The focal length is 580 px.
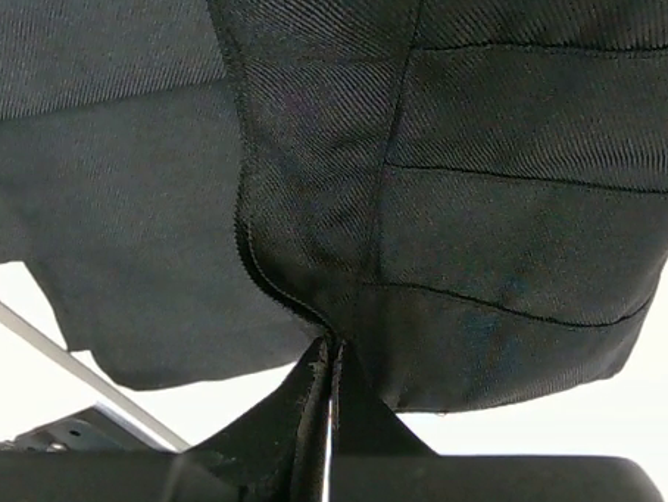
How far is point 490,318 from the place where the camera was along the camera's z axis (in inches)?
7.27

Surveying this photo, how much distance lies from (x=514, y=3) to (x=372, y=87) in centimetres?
4.1

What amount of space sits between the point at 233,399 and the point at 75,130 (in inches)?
6.10

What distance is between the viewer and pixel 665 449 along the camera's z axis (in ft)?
0.929

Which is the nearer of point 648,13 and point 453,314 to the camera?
point 648,13

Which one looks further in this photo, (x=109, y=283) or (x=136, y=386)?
(x=136, y=386)

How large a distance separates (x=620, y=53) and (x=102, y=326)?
0.228m

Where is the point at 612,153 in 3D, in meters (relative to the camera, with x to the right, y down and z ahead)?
(0.082, -0.028, 0.167)

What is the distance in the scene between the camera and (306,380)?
0.360 feet

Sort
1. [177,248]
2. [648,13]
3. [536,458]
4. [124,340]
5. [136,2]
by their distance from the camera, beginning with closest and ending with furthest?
[536,458]
[648,13]
[136,2]
[177,248]
[124,340]

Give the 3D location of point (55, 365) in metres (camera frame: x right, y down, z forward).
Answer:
(-0.141, 0.058, 0.294)

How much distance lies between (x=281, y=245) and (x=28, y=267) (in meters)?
0.143

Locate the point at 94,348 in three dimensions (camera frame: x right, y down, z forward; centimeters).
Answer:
(-11.1, 4.5, 27.1)

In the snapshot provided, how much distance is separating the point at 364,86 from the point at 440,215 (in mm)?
44

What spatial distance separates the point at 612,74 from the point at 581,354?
0.092 meters

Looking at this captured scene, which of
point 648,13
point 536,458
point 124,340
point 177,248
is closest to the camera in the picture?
point 536,458

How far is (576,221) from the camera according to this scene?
0.574ft

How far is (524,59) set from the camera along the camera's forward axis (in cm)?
15.4

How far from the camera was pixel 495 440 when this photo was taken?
293 mm

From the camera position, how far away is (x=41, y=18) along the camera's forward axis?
0.179m

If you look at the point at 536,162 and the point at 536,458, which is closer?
the point at 536,458

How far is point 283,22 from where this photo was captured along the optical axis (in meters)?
0.137

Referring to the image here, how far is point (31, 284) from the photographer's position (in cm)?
26.0
